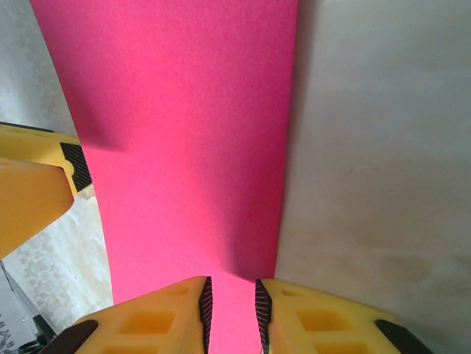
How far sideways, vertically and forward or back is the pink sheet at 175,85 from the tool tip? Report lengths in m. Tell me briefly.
Should be 0.018m to the left, 0.061m up and 0.020m forward.
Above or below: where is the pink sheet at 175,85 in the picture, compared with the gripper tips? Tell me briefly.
The pink sheet at 175,85 appears above the gripper tips in the picture.
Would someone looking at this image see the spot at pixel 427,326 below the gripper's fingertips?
Yes.
